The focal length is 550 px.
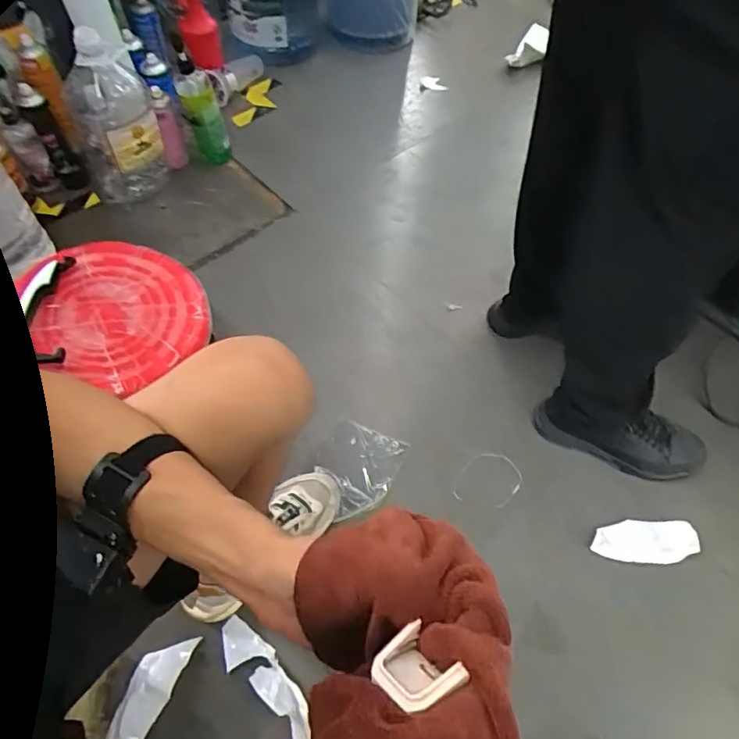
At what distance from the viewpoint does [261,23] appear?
137.7 cm

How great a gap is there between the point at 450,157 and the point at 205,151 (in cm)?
58.6

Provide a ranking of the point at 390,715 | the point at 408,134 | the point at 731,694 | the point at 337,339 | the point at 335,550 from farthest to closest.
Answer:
the point at 408,134
the point at 337,339
the point at 731,694
the point at 335,550
the point at 390,715

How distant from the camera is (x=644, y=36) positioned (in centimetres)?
60.2

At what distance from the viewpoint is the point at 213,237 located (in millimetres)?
1208

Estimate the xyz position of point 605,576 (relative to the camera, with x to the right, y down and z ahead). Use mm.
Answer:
(362, 317, 836)

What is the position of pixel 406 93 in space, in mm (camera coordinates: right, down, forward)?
(98, -731, 1443)

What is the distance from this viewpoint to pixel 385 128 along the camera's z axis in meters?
1.44

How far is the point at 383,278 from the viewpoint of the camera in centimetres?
116.9

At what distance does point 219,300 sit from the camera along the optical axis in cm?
114.4

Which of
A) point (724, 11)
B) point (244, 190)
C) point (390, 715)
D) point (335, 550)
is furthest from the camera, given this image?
point (244, 190)

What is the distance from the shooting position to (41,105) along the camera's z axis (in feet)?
3.73

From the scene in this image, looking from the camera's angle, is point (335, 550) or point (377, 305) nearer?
point (335, 550)

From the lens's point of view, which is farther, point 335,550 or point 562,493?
point 562,493

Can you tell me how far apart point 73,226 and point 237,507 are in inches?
42.54

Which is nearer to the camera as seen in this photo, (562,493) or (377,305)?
(562,493)

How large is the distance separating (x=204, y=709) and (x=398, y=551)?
0.64 m

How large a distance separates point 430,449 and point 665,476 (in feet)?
1.30

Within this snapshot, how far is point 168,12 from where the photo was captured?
4.262ft

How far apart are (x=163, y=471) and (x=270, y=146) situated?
117.5 centimetres

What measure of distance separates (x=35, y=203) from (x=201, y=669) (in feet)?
3.27

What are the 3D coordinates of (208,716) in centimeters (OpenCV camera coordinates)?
(-21.9, 47.1, 74.0)

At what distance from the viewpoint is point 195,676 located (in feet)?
2.49
